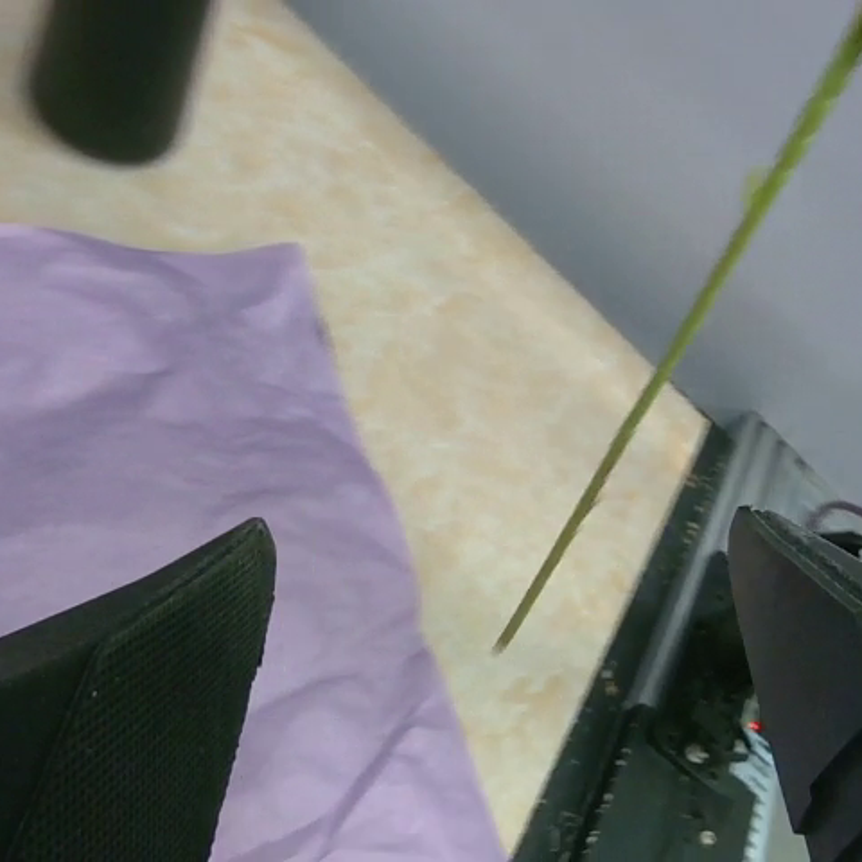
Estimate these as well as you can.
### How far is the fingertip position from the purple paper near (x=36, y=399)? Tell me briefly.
35 centimeters, roughly.

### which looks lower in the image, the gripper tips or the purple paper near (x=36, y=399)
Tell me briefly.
The gripper tips are lower in the image.

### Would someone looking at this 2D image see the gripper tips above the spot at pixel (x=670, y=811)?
Yes.

